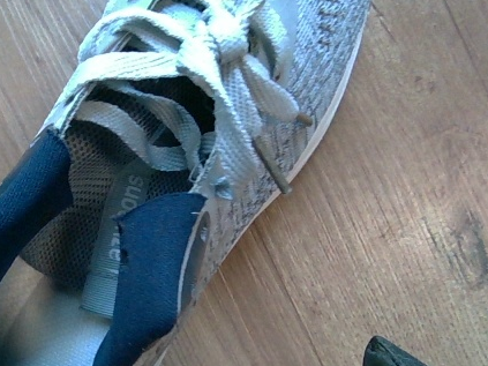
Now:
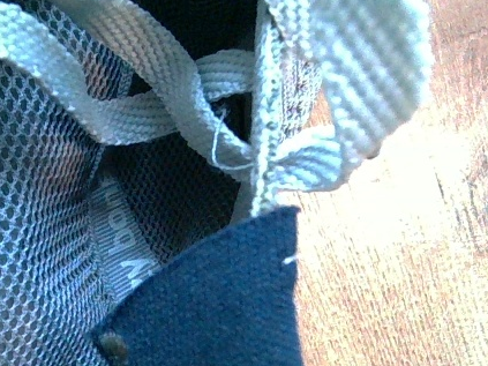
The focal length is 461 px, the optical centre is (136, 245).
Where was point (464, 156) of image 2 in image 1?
[450, 216]
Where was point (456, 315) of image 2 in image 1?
[457, 336]
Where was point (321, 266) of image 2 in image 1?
[344, 299]
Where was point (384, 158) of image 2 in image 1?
[387, 220]
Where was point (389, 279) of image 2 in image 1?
[398, 309]
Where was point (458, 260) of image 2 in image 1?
[454, 293]
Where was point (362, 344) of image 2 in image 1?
hidden
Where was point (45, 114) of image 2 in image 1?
moved
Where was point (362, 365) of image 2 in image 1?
out of view
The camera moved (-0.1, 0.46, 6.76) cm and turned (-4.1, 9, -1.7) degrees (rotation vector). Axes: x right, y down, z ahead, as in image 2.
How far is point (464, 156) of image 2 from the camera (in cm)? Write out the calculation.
Match in image 1: (450, 216)
Lens distortion: small
Without the rotation = (450, 216) rotated by (4.1, -9, 1.7) degrees = (356, 194)
Disparity in x = 356 - 464 = -108 px
Pixels from centre = 356 - 136 = 220 px
Depth = (focal length * move right - pixels from centre * move ahead) / disparity = (461 * (-0.1) - 220 * 6.76) / (-108) = (-46.1 - 1487.2) / (-108) = -1533.3 / (-108) = 14.2 cm
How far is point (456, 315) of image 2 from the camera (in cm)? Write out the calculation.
Match in image 1: (457, 336)
Lens distortion: small
Without the rotation = (457, 336) rotated by (4.1, -9, 1.7) degrees = (354, 303)
Disparity in x = 354 - 456 = -102 px
Pixels from centre = 354 - 136 = 218 px
Depth = (focal length * move right - pixels from centre * move ahead) / disparity = (461 * (-0.1) - 218 * 6.76) / (-102) = (-46.1 - 1473.68) / (-102) = -1519.78 / (-102) = 14.9 cm
